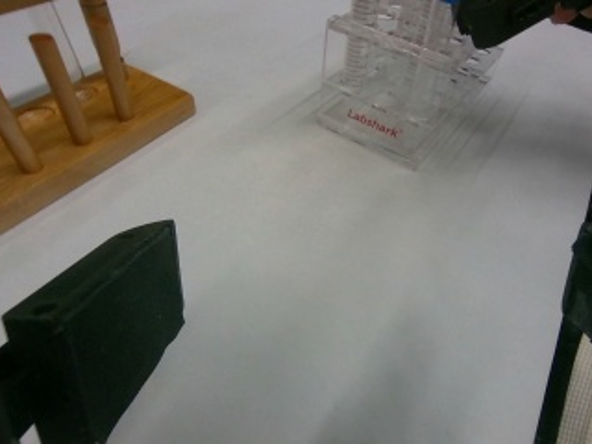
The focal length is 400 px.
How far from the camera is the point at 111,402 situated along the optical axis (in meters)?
0.069

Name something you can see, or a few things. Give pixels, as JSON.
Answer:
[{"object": "clear rack", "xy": [385, 121]}]

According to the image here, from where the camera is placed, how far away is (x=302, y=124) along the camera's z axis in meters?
0.284

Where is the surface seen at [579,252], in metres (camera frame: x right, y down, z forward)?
(0.057, 0.006, 0.076)

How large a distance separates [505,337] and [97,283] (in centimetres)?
17.7

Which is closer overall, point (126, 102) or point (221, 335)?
point (221, 335)

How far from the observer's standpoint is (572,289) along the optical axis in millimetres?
78

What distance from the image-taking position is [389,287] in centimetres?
19.5

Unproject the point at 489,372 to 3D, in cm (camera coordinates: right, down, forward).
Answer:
(8.4, 6.6, 16.7)

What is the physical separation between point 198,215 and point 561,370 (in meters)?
0.193

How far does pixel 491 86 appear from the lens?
13.38 inches

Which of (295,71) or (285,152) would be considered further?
(295,71)

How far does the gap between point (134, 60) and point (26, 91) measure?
7.8 centimetres

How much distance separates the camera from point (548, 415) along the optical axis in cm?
15.9

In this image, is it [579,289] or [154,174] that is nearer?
[579,289]

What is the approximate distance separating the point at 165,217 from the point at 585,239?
0.193 m

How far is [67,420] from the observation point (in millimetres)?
63

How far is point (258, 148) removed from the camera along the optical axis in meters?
0.263
